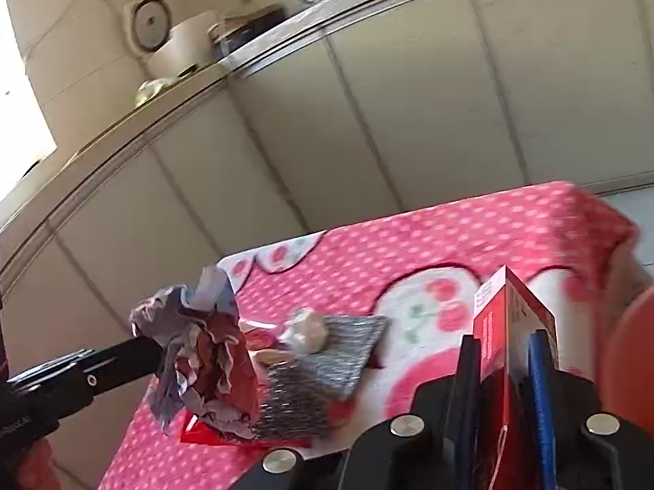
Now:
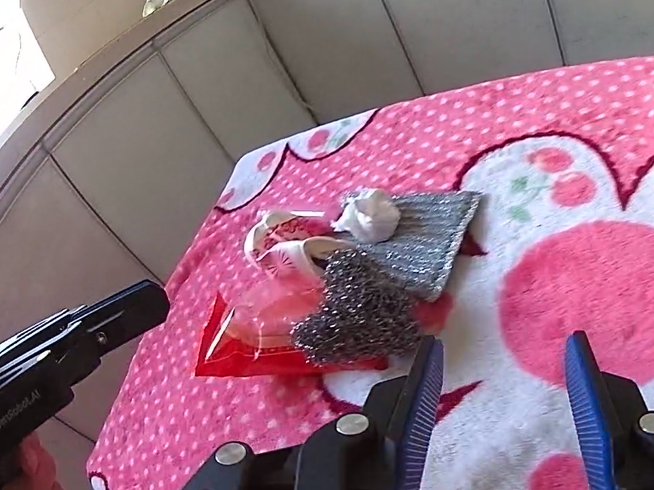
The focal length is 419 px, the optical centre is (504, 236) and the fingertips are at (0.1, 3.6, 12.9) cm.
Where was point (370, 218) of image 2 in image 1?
[304, 336]
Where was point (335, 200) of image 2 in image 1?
[287, 312]
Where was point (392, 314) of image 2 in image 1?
[310, 411]
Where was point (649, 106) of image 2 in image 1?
[529, 237]
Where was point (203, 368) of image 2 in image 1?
[186, 437]
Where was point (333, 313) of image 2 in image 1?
[269, 408]
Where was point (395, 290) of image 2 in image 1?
[315, 393]
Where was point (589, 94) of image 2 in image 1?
[484, 225]
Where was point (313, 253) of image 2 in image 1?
[263, 360]
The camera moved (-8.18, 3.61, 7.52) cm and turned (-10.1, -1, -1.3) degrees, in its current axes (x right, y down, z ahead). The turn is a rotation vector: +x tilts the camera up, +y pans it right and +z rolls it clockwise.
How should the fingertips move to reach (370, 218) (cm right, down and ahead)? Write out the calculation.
In image 1: (304, 336)
Lens distortion: too large to triangulate
Depth by eye ≈ 26.4 cm
Right of the camera ≈ -8.8 cm
Down from the camera ≈ -1.1 cm
Offset = (right, down, depth) - fingertips = (-8.8, -1.1, 26.4) - (0.1, 3.6, 12.9) = (-8.9, -4.7, 13.5) cm
Between the fingers? no
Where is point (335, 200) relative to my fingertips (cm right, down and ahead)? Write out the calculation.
In image 1: (287, 312)
Lens distortion: too large to triangulate
Depth by eye ≈ 34.3 cm
Right of the camera ≈ -14.7 cm
Down from the camera ≈ -3.2 cm
Offset = (right, down, depth) - fingertips = (-14.7, -3.2, 34.3) - (0.1, 3.6, 12.9) = (-14.8, -6.8, 21.4) cm
Between the fingers? no
